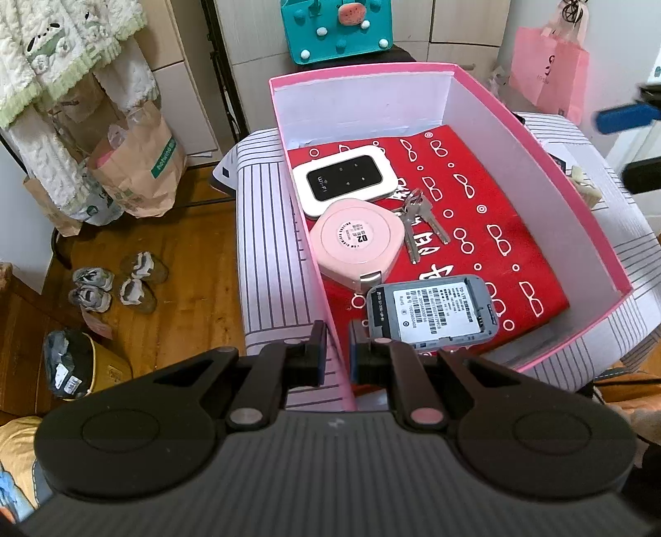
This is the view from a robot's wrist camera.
- point (561, 155) distance from lens: 366 millimetres
- point (88, 386)/point (598, 280) farther from lens: Point (88, 386)
- camera-to-pink box at pixel (488, 112) distance: 257 millimetres
